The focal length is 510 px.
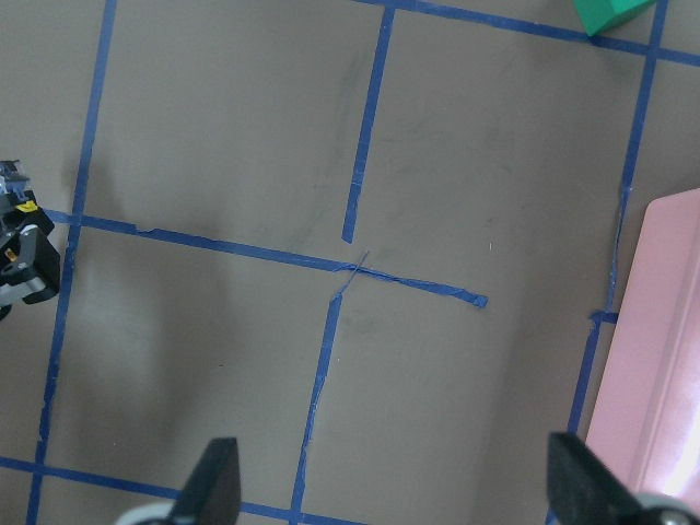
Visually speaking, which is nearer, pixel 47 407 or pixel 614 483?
pixel 614 483

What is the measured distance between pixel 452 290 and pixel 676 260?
0.175 m

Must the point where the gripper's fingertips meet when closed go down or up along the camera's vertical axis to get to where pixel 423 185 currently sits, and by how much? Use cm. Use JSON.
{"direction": "up", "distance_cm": 12.8}

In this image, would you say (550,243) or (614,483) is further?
(550,243)

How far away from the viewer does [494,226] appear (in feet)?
1.495

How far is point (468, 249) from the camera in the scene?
0.457m

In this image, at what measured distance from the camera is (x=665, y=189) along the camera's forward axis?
45.2cm

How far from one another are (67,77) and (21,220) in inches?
5.94

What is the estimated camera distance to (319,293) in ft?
1.512

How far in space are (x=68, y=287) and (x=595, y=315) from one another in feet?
1.576

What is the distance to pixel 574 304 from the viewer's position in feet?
1.509

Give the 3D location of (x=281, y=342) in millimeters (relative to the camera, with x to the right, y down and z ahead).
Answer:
(-64, 72, 464)

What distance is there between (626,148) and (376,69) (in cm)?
23.2

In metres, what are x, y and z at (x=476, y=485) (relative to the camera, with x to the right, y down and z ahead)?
(0.116, 0.206, 0.472)

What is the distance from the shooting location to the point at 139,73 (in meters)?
0.448

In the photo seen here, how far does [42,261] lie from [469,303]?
0.343 metres

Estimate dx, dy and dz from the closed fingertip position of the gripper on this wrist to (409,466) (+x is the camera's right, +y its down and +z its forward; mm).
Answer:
(42, 130, 311)

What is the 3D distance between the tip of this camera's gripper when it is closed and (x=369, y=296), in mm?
302

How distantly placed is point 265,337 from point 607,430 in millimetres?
309

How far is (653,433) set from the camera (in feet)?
1.206

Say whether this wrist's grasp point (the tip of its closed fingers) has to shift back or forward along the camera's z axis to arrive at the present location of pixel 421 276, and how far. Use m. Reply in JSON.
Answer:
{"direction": "forward", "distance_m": 0.299}

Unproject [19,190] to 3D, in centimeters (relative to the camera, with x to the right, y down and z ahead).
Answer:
(-25.3, -5.6, 38.5)

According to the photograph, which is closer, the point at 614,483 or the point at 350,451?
the point at 614,483

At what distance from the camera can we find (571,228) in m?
0.455

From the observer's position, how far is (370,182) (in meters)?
0.454
